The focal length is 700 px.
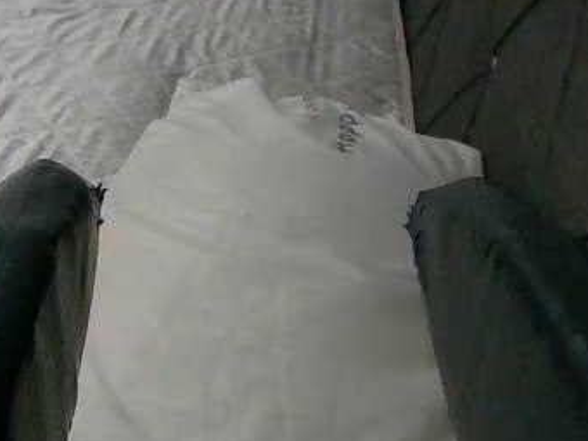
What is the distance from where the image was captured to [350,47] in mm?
1134

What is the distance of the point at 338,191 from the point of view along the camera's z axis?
0.548 metres

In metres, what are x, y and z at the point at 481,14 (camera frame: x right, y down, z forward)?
(0.207, -0.231, 0.806)

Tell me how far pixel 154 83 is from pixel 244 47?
0.193 metres

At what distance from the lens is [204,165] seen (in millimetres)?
567

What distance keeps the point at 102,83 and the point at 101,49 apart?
9.3 cm

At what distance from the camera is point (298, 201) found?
52.4 centimetres

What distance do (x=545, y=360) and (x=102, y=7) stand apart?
1094 millimetres

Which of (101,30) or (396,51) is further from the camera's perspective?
(396,51)

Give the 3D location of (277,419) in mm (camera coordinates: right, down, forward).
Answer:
(-10, 103, 379)

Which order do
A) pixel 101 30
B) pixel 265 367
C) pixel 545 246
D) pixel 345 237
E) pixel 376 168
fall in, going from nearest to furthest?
1. pixel 545 246
2. pixel 265 367
3. pixel 345 237
4. pixel 376 168
5. pixel 101 30

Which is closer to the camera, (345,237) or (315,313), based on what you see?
(315,313)

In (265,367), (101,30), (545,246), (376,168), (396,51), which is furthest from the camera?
(396,51)

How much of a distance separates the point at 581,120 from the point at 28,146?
1.806ft

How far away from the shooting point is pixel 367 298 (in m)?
0.460

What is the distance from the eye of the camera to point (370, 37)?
3.865 ft

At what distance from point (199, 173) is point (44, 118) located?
13.39 inches

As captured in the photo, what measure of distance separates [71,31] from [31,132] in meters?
0.264

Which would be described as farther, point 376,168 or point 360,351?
point 376,168

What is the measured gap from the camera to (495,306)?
81mm

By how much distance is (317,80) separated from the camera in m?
1.030

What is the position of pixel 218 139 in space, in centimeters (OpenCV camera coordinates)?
(-6.6, -7.1, 60.8)

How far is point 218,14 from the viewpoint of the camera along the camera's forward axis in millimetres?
1124
